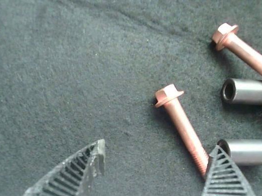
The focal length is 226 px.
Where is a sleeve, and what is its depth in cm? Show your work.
Location: (251, 151)
Edge pixels: (248, 166), (248, 139)
Size in the image = 166 − 139 = 27 px
Real size ≈ 1.8 cm
Depth = focal length × real size ÷ size in the image = 226 × 1.8 ÷ 27 = 15.1 cm
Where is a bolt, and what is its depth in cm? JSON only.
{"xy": [182, 127], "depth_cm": 15.1}
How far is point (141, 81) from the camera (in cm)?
16.4
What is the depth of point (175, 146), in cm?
15.8
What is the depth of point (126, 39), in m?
0.17
